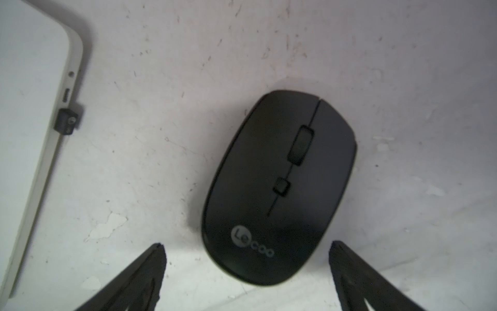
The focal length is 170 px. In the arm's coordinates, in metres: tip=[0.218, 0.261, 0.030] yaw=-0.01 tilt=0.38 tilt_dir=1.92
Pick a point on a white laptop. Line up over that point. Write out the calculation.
White laptop: pixel (40, 47)
Spot straight below the gripper: (246, 251)
Error right in the image ≈ -0.116 m
Error up in the image ≈ 0.104 m
Image right, in the arm's axes = (cos(yaw), sin(yaw)) = (cos(-0.01), sin(-0.01)) = (1.000, -0.010)
Image up, in the arm's axes = (-sin(yaw), cos(yaw)) = (0.010, 1.000)
Move = error right · image right + error up · image up = -0.116 · (1.000, -0.010) + 0.104 · (0.010, 1.000) = (-0.115, 0.105) m
Target = tip + move = (0.218, 0.261) + (-0.115, 0.105) = (0.103, 0.366) m
Length of the move = √((-0.115)² + 0.105²) = 0.156 m
Lined up already (within 0.02 m)? 0.156 ≥ 0.02, so no
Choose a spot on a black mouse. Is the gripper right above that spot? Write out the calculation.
Black mouse: pixel (277, 190)
Spot straight below the gripper: (246, 251)
Error right in the image ≈ 0.016 m
Error up in the image ≈ 0.036 m
Image right, in the arm's axes = (cos(yaw), sin(yaw)) = (cos(-0.01), sin(-0.01)) = (1.000, -0.010)
Image up, in the arm's axes = (-sin(yaw), cos(yaw)) = (0.010, 1.000)
Move = error right · image right + error up · image up = 0.016 · (1.000, -0.010) + 0.036 · (0.010, 1.000) = (0.016, 0.036) m
Target = tip + move = (0.218, 0.261) + (0.016, 0.036) = (0.234, 0.297) m
Length of the move = √(0.016² + 0.036²) = 0.039 m
Lined up (within 0.02 m)? 0.039 ≥ 0.02, so no
